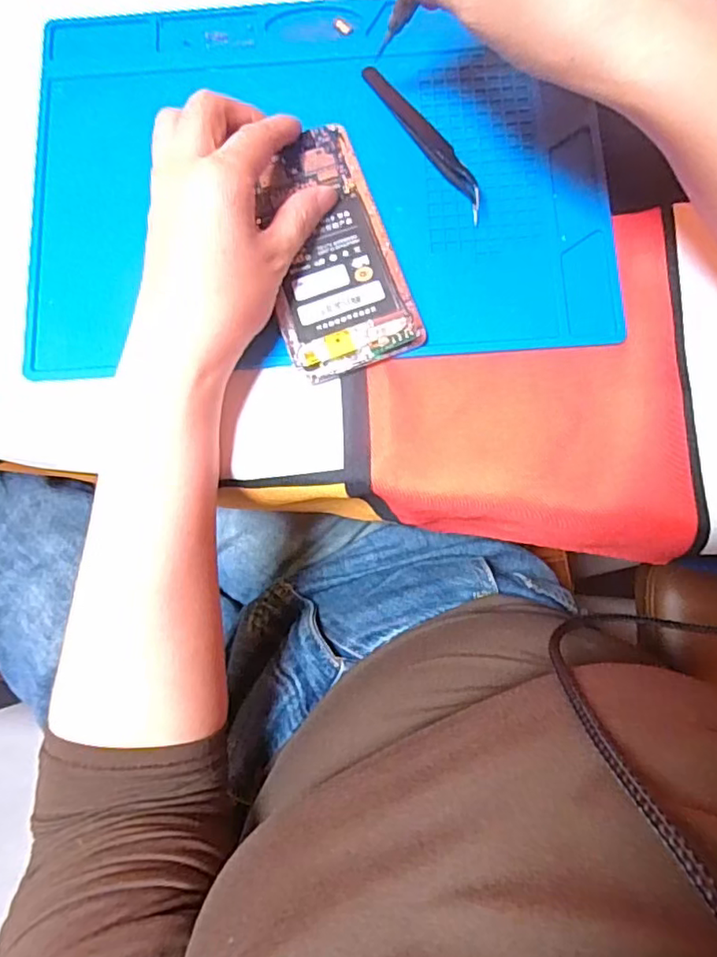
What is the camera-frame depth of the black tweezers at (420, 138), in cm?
32.8
